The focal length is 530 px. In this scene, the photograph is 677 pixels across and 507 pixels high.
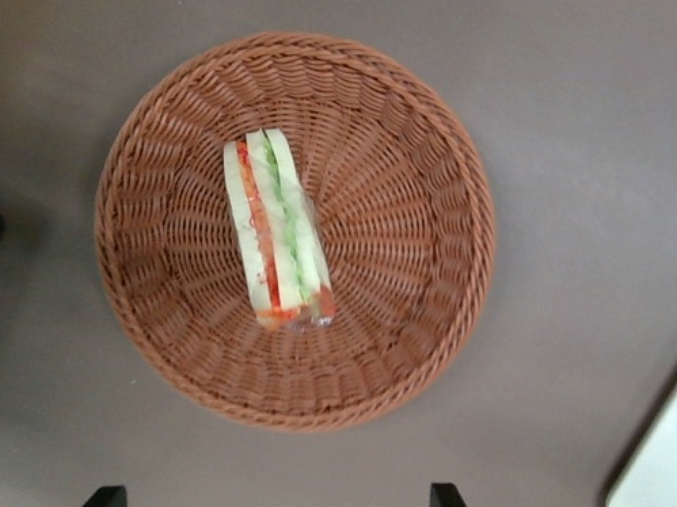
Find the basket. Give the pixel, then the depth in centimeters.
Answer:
[417,319], 42.7 centimeters

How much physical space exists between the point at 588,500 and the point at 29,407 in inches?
20.67

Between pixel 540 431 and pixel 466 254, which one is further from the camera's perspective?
pixel 540 431

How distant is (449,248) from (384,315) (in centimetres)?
7.8

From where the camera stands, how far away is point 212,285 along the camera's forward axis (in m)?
0.440

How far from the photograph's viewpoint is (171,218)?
0.431m

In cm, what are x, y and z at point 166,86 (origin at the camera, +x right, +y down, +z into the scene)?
(-11.8, -11.4, 36.9)

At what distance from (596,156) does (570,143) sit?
0.078 feet

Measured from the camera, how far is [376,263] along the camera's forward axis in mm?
426

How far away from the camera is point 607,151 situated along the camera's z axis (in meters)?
0.418

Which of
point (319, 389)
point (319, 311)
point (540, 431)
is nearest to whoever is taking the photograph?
point (319, 311)

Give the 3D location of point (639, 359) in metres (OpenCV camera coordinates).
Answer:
(0.263, 0.093, 0.445)

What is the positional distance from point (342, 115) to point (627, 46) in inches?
8.84

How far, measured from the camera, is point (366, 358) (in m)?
0.437

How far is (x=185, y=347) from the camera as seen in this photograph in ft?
1.400

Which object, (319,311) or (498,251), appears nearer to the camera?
(319,311)

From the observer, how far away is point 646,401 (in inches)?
17.78

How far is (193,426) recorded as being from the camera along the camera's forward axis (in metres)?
0.476

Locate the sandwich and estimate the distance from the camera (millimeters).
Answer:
(277, 232), 340 millimeters
